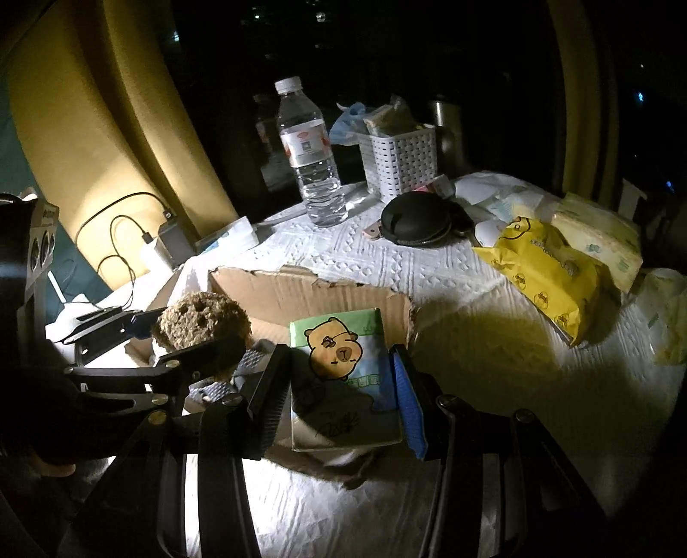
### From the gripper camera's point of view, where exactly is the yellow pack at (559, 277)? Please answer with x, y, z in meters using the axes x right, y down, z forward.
(0.190, -0.002, 0.171)

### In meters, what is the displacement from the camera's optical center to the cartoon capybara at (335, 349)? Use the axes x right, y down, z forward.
(-0.002, 0.031, 0.114)

